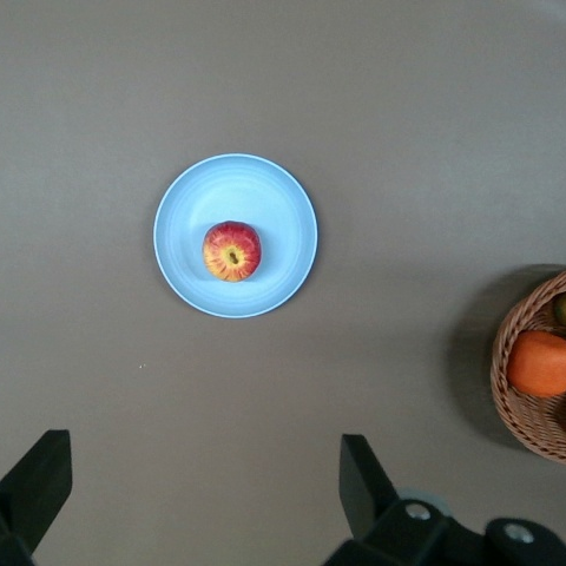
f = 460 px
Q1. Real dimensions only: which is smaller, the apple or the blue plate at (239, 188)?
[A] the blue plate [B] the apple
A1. B

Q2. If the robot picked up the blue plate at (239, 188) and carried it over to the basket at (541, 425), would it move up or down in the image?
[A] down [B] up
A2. A

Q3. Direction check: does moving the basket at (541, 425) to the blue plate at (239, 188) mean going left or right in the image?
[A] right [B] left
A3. B

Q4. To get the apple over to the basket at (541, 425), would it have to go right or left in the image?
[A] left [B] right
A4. B

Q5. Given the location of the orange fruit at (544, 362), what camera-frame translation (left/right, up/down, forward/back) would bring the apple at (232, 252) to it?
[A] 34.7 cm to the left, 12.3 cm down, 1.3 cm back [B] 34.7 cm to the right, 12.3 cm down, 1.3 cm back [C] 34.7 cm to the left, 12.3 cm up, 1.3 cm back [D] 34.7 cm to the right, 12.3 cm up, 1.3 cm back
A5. B

